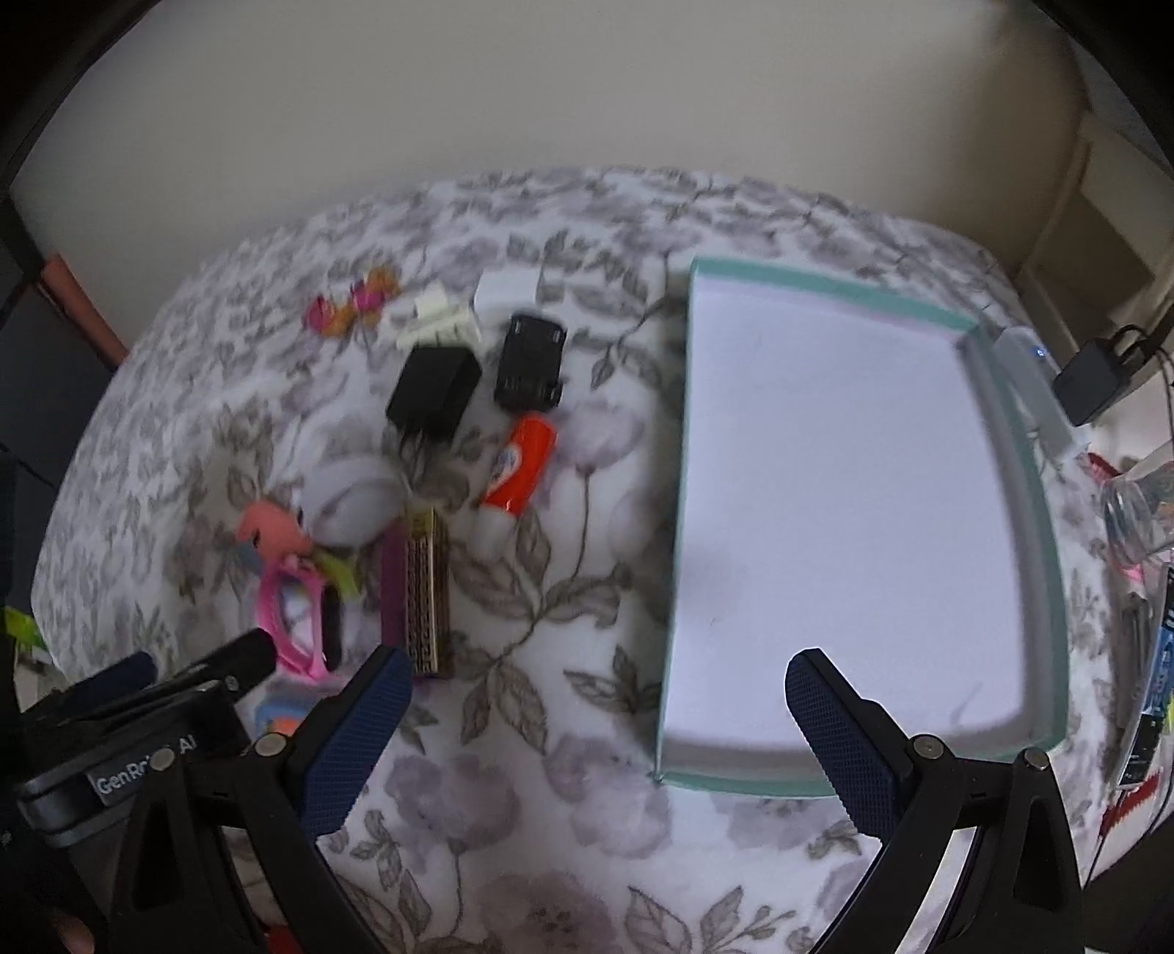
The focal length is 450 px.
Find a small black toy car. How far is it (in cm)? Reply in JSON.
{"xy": [530, 360], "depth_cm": 23.7}
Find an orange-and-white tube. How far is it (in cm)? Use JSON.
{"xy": [522, 463], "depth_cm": 21.2}
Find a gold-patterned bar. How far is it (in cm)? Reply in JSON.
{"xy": [430, 595], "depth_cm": 19.1}
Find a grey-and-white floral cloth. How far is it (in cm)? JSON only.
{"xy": [558, 793], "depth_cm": 16.9}
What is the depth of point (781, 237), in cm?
30.5
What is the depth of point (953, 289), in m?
0.277
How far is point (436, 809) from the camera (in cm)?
16.7
